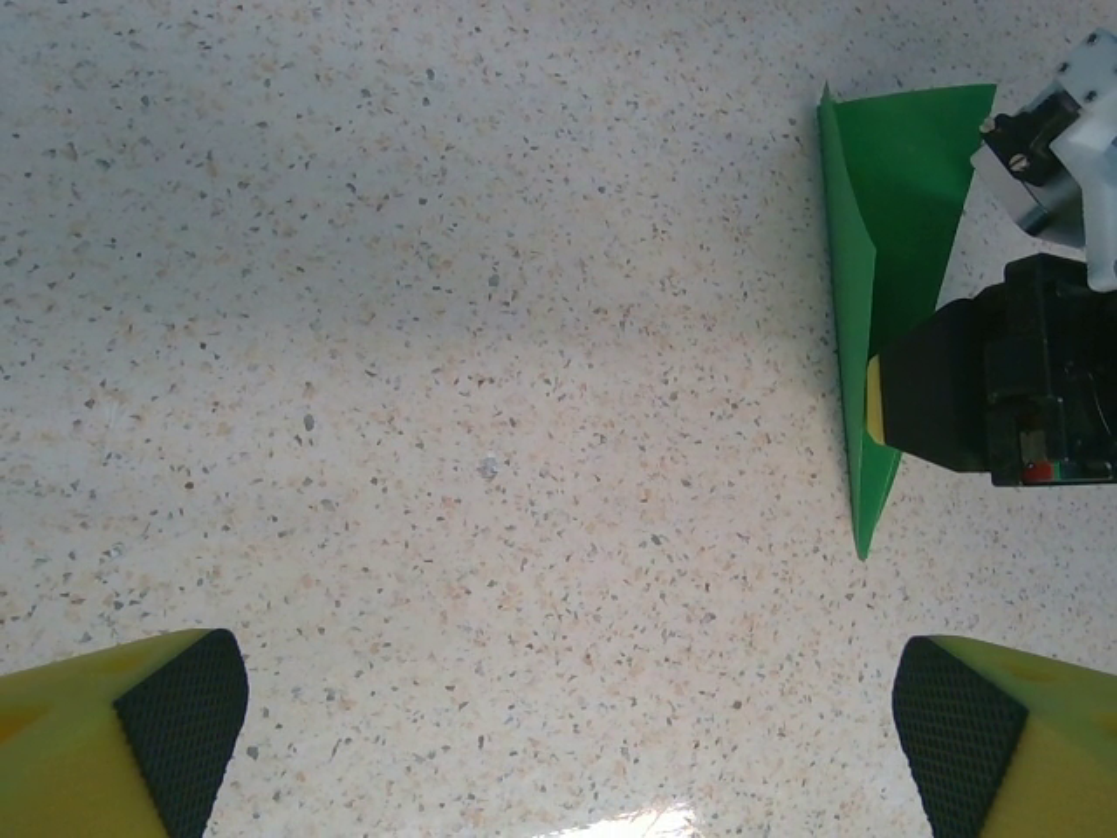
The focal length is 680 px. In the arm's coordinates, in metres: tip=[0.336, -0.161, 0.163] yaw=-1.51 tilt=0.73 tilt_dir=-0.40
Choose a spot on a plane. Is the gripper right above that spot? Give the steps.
Plane: at (890, 227)
Spot straight below the gripper: (406, 585)
Offset right in the image ≈ 0.214 m
Offset up in the image ≈ 0.160 m
Image right, in the arm's axes = (cos(yaw), sin(yaw)) = (cos(-1.51), sin(-1.51)) = (0.061, -0.998)
Image up, in the arm's axes = (-sin(yaw), cos(yaw)) = (0.998, 0.061)
Move = offset right · image right + offset up · image up = 0.214 · (0.061, -0.998) + 0.160 · (0.998, 0.061) = (0.173, -0.204) m
Goal = tip + move = (0.336, -0.161) + (0.173, -0.204) = (0.509, -0.365) m
Distance to move = √(0.173² + (-0.204)²) = 0.267 m
Lined up (within 0.02 m)? 0.267 ≥ 0.02, so no
